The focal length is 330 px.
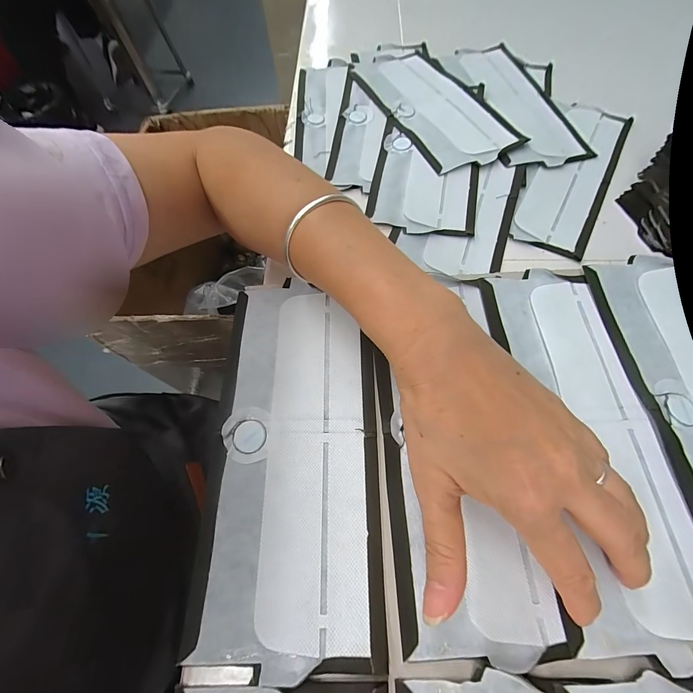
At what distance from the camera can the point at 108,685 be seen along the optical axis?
215 millimetres

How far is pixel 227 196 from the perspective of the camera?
8.72 inches

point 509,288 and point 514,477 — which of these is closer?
point 514,477

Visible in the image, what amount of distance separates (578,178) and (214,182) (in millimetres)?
361

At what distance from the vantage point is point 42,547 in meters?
0.171

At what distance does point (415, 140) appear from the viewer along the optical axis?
1.182ft

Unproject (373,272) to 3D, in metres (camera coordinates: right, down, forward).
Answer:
(0.015, -0.040, 0.179)

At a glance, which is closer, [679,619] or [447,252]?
[679,619]

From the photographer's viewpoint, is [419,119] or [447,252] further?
[419,119]

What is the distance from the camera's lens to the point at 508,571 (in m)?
0.183

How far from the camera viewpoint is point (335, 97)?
406 millimetres

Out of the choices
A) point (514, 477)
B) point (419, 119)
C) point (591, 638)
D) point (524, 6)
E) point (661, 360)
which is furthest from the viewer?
point (524, 6)

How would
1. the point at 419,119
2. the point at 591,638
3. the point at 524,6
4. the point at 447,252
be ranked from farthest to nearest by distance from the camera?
the point at 524,6 → the point at 419,119 → the point at 447,252 → the point at 591,638

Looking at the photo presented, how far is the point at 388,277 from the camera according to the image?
178mm

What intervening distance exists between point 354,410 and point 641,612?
189 millimetres

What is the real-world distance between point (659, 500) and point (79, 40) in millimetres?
2352

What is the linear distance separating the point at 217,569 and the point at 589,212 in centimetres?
42.9

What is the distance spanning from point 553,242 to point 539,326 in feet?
0.378

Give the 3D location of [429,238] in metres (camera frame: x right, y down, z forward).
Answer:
(0.081, -0.104, 0.316)

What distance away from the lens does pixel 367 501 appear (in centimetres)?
20.3

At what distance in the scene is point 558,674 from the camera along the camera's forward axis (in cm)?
16.7

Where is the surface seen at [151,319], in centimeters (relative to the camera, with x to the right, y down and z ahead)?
(-20.9, -2.9, 34.9)

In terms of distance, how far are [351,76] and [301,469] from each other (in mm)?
483
